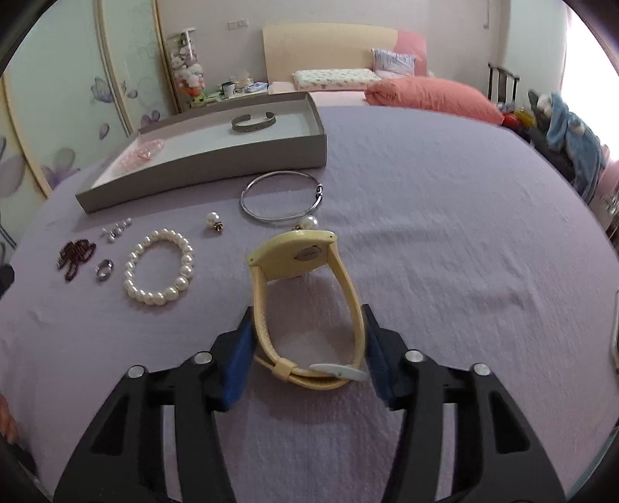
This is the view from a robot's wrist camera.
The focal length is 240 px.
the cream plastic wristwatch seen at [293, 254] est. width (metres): 0.050
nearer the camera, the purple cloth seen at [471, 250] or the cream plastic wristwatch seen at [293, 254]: cream plastic wristwatch
